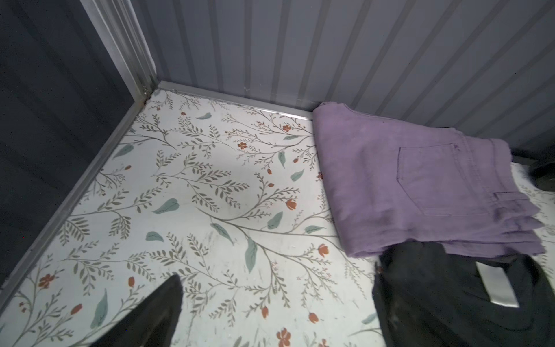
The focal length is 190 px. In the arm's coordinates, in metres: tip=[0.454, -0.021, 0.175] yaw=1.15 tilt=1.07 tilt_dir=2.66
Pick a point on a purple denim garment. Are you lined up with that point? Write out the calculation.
Purple denim garment: pixel (417, 182)
Spot straight below the gripper: (259, 304)
Offset right in the picture: about 0.254 m
Offset up in the picture: about 0.160 m
Picture right, in the arm's axes = (cos(yaw), sin(yaw)) = (cos(1.15), sin(1.15)) = (0.408, 0.913)
Picture up, in the arm's axes = (-sin(yaw), cos(yaw)) = (-0.913, 0.408)
Move = offset right * picture right + offset up * picture up = 0.254 * (0.408, 0.913) + 0.160 * (-0.913, 0.408) = (-0.042, 0.297) m
Goal = tip + move = (0.454, -0.021) + (-0.042, 0.297) = (0.412, 0.276) m
Length of the move = sqrt((-0.042)^2 + 0.297^2) = 0.300 m
Lined up (within 0.02 m)? 0.300 >= 0.02, so no
